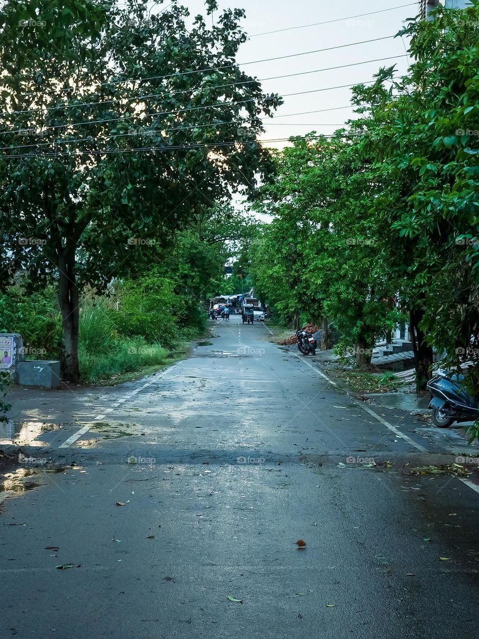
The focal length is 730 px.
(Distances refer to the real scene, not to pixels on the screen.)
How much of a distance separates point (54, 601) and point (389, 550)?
291cm

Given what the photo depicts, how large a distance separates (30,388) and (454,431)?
1100 cm

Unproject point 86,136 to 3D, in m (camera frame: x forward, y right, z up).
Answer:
(18.89, -3.95, 4.72)

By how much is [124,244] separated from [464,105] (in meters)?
14.5

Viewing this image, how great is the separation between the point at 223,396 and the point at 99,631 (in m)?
13.4

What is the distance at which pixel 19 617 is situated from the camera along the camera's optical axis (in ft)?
16.0

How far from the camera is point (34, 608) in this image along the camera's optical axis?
16.5 feet

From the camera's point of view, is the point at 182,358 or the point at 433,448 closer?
the point at 433,448

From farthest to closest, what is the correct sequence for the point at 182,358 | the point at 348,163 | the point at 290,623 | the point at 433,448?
1. the point at 182,358
2. the point at 348,163
3. the point at 433,448
4. the point at 290,623

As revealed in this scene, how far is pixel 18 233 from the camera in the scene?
1996 centimetres

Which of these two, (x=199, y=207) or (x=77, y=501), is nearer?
(x=77, y=501)

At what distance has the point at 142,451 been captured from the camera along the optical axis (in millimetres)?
10855

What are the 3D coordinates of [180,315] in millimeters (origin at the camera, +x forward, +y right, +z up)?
(49192, -3966, 276)

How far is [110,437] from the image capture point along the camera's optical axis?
1214cm

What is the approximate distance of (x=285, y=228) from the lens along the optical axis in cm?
3139

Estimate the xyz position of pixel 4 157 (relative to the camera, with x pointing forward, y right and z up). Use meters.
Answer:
(18.58, -5.96, 4.13)

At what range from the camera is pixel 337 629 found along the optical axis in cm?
474

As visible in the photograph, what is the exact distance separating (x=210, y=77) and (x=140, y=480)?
38.7 ft

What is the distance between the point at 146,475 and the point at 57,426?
435 cm

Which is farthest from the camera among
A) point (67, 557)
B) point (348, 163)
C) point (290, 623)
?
point (348, 163)

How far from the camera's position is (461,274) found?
10.2 metres

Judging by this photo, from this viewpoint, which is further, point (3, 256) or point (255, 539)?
point (3, 256)

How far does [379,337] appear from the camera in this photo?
28.4m
